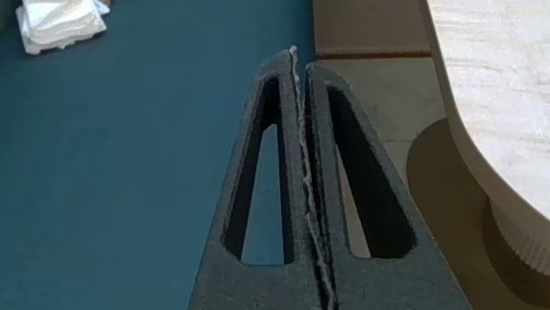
Give me the range from the camera to pixel (x=83, y=85). (in mm) No need to be exact. Number only. 887
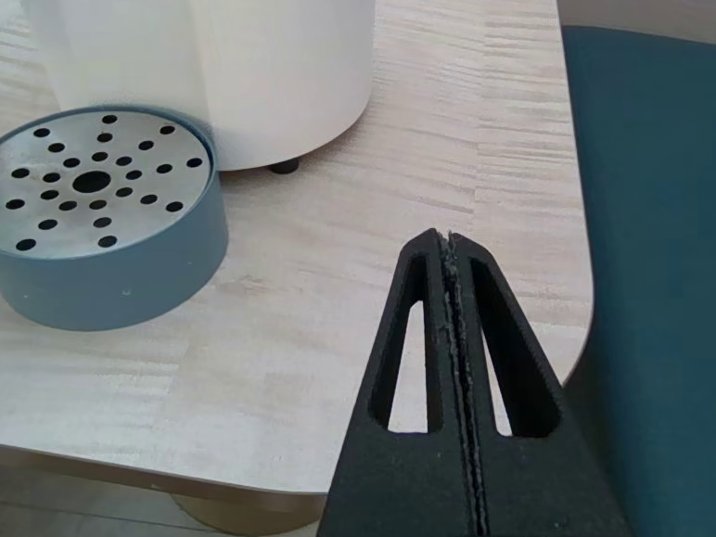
Give me the range from the camera to pixel (x=157, y=465). (in mm) No need to be exact. Number only. 239
